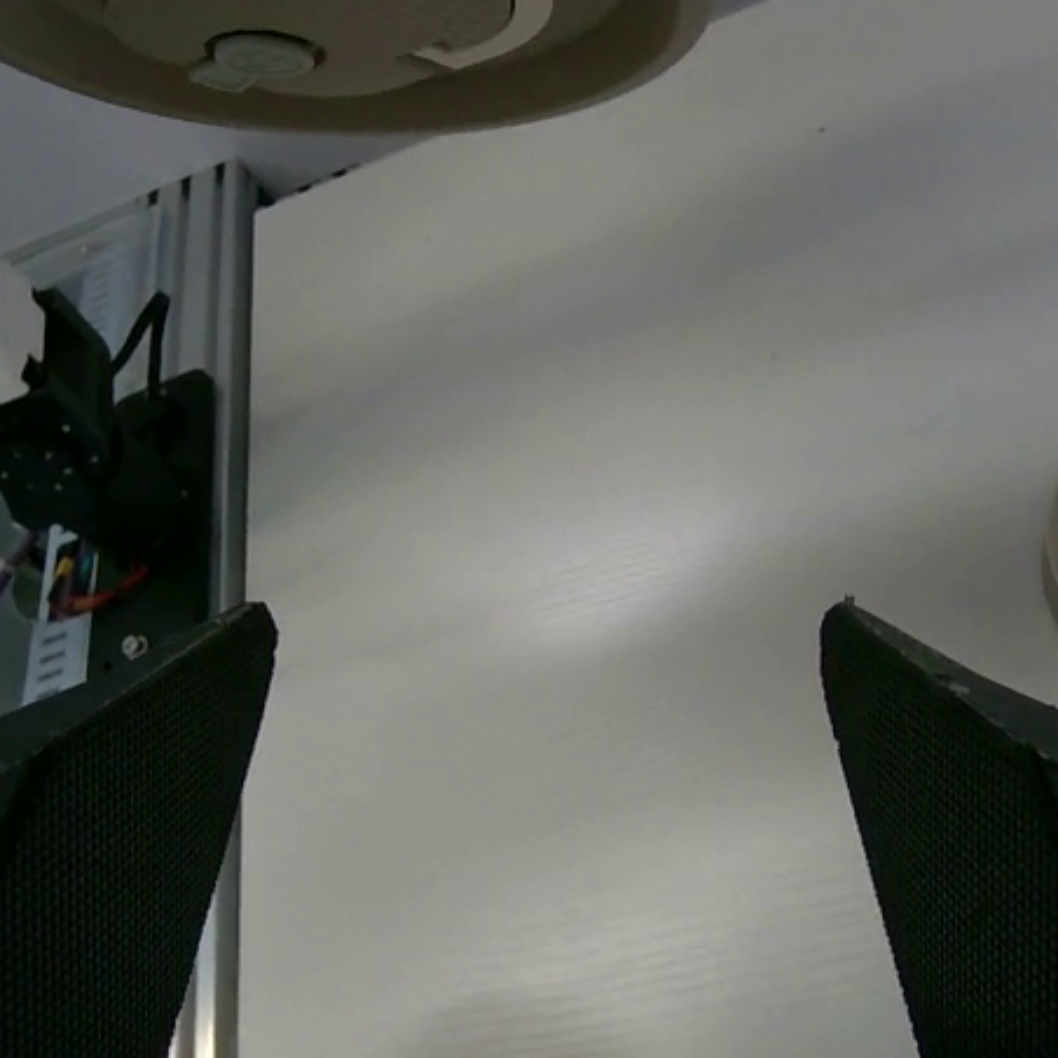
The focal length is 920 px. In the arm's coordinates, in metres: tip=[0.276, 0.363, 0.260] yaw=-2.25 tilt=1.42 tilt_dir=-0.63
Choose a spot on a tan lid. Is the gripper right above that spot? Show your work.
Tan lid: pixel (342, 33)
Going straight down, the gripper lands at: (730, 868)
Offset right in the image: about -0.017 m
Offset up in the image: about 0.083 m
Image right, in the arm's axes = (cos(yaw), sin(yaw)) = (cos(-2.25), sin(-2.25)) = (-0.628, -0.778)
Image up, in the arm's axes = (-sin(yaw), cos(yaw)) = (0.778, -0.628)
Move = offset right * image right + offset up * image up = -0.017 * (-0.628, -0.778) + 0.083 * (0.778, -0.628) = (0.075, -0.039) m
Goal = tip + move = (0.276, 0.363) + (0.075, -0.039) = (0.351, 0.324) m
Length of the move = sqrt(0.075^2 + (-0.039)^2) = 0.085 m
Lined up (within 0.02 m)? 0.085 >= 0.02, so no
